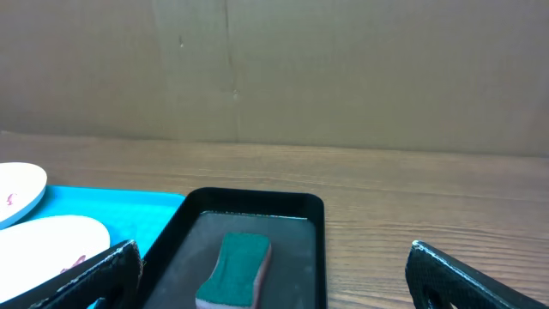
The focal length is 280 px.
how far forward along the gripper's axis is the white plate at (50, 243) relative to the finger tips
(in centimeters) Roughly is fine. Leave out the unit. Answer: 20
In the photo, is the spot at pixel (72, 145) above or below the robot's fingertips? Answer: above
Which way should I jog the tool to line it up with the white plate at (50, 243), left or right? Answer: left
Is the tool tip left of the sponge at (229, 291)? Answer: no
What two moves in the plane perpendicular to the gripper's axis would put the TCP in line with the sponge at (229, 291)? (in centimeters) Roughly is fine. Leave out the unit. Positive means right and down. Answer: -4, 15
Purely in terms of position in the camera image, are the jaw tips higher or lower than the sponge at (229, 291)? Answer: higher
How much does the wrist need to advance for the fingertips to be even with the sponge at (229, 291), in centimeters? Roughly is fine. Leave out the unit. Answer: 11
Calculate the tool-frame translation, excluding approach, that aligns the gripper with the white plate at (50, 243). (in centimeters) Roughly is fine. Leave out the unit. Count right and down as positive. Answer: -28, 18
